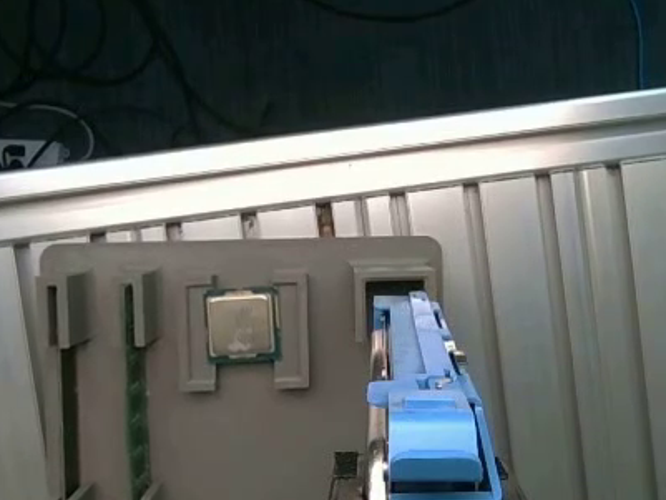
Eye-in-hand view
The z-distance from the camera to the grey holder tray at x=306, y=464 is 13.8 in.
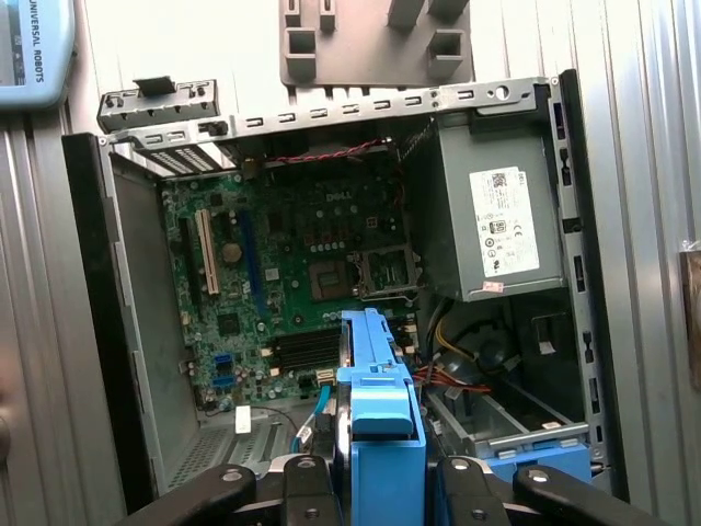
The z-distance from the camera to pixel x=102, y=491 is 18.3 in.
